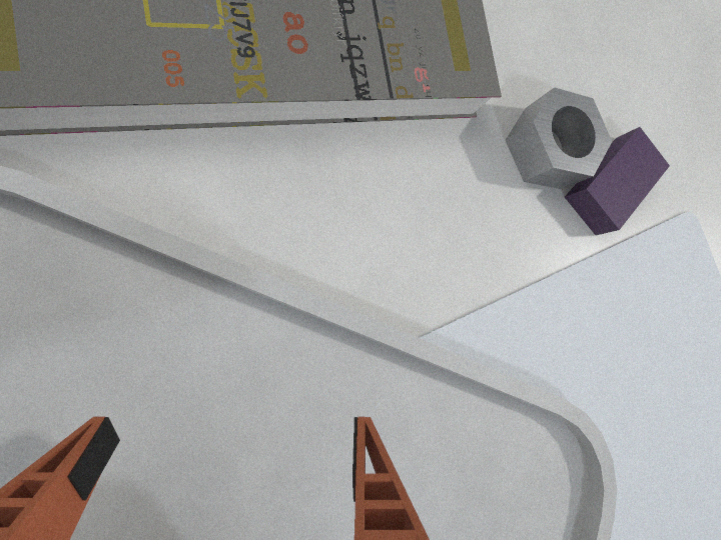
<question>What's the camera depth reading for the spot at pixel [656, 361]?</question>
<answer>The spot at pixel [656, 361] sits about 0.216 m away.</answer>
<question>Do you think the spot at pixel [225, 235] or the spot at pixel [634, 429] is closer to the camera?</question>
<answer>Should be the spot at pixel [225, 235].</answer>
<question>I'd like the distance from the camera to the block at [618, 182].</question>
<answer>It's roughly 0.205 m from the lens.</answer>
<question>Check whether the distance from the camera to the nut at [572, 134] exceeds 0.1 m.</question>
<answer>Yep.</answer>
<question>Please identify which of the spot at pixel [440, 322] and the spot at pixel [107, 280] is nearest the camera.</question>
<answer>The spot at pixel [107, 280], it seems.</answer>
<question>depth of the spot at pixel [490, 152]</question>
<answer>The depth is 0.202 m.</answer>
